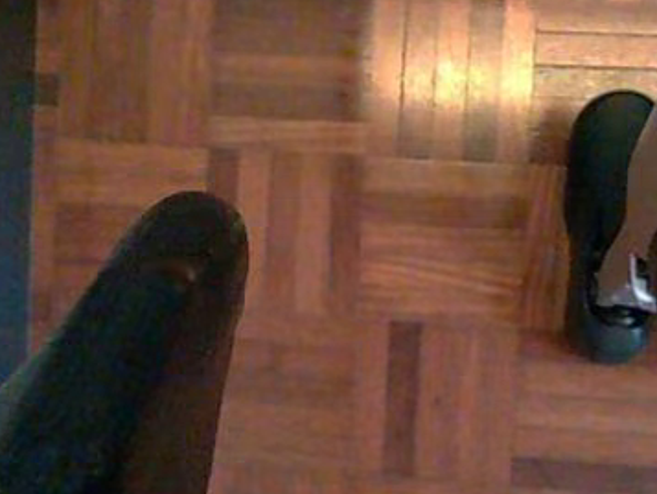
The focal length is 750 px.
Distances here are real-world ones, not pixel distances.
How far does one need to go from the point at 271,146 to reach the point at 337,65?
85 mm

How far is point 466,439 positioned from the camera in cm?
61.5

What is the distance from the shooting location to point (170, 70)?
24.35 inches

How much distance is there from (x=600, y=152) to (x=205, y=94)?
0.316m

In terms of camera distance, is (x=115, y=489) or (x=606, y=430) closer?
(x=115, y=489)

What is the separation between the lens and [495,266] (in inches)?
23.43

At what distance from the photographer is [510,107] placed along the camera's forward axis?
57.7 centimetres

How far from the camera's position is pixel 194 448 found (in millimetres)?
81

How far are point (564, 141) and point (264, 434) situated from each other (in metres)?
0.342

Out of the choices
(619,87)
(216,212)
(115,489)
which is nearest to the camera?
(115,489)

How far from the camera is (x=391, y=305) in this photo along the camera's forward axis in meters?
0.614

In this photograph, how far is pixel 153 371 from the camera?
0.068 metres

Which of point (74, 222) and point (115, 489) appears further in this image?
point (74, 222)

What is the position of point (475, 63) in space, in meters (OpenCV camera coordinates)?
(0.116, -0.145, 0.578)

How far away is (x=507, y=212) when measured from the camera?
588 millimetres

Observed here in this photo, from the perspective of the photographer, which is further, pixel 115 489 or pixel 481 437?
pixel 481 437

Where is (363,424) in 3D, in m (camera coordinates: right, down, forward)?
(0.030, 0.145, 0.629)

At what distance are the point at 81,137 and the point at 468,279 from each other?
336 millimetres

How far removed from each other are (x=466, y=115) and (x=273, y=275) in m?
0.204

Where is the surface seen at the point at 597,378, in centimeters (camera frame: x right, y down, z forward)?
(21.4, 10.5, 59.1)

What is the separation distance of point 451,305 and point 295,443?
17.4cm

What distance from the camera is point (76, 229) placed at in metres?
0.641

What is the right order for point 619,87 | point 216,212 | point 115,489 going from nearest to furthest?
point 115,489 → point 216,212 → point 619,87
